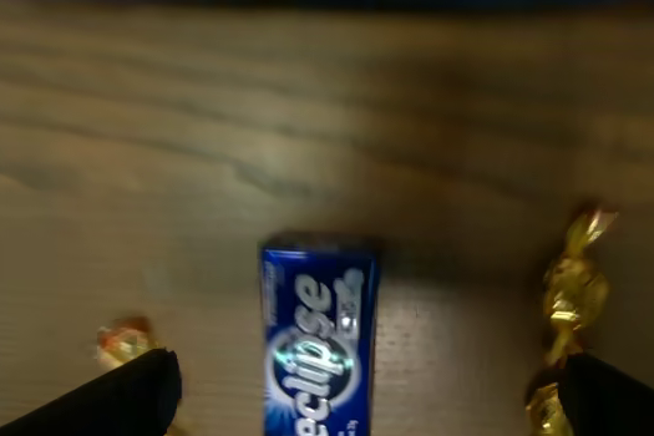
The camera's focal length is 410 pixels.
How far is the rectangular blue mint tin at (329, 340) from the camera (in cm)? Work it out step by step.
Real span: about 3.4 cm
Edges: (265, 340), (373, 340)
Apparent span = 373 - 265 = 108 px
Distance from the camera = focal length * real span / apparent span = 410 * 3.4 / 108 = 12.9 cm
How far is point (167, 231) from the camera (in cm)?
15.0
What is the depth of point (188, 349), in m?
0.16
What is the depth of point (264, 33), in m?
0.14
